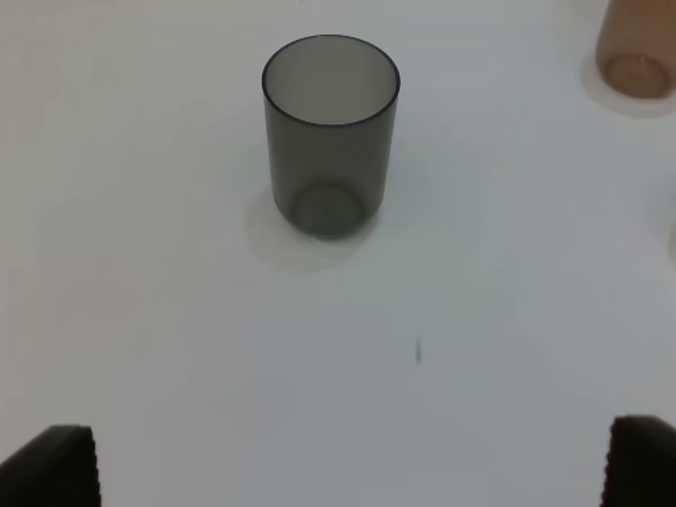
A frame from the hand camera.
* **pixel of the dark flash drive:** can't see any dark flash drive
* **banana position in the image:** banana not visible
* **grey cup in frame:** yes
